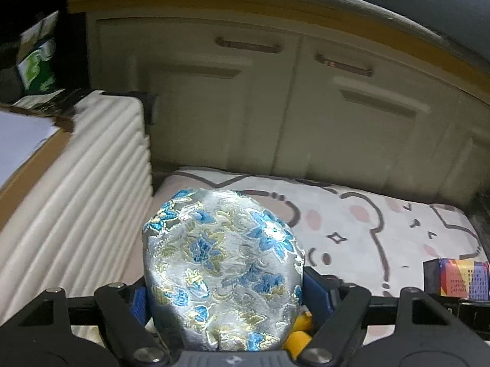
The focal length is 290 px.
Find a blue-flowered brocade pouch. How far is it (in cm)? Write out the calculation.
Pixel: (224, 265)
Edges: (144, 269), (302, 269)
Span in pixels = 302 - 144 = 158 px
Real span: about 6.6 cm
Distance = focal length * real span / span in pixels = 290 * 6.6 / 158 = 12.1 cm
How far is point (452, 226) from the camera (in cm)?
50.2
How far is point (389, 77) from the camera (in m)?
0.429
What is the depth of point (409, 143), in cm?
50.3
